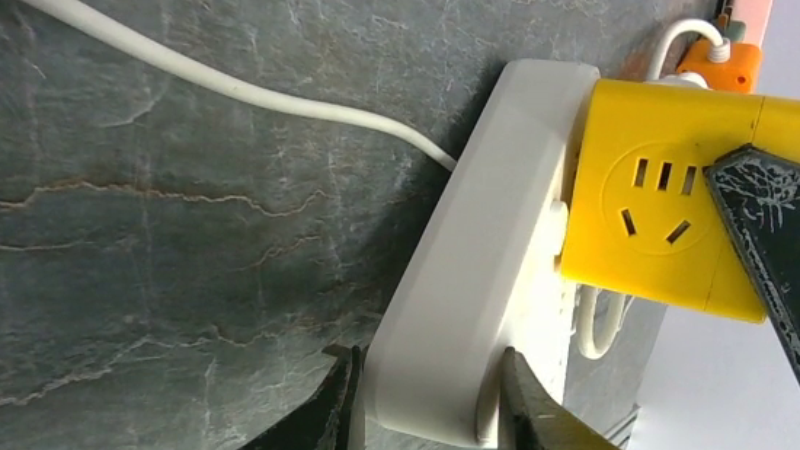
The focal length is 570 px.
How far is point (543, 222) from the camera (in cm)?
15.8
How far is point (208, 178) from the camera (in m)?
0.11
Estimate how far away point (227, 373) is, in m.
0.14
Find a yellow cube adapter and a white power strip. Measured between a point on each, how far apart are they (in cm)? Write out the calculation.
Yellow cube adapter: at (648, 236), depth: about 16.1 cm
White power strip: at (483, 290), depth: about 14.2 cm
Offset across the image: about 5.0 cm
Depth offset = 16.1 - 14.2 = 1.9 cm
Total distance = sqrt(offset across the image^2 + depth offset^2) = sqrt(5.0^2 + 1.9^2) = 5.3 cm
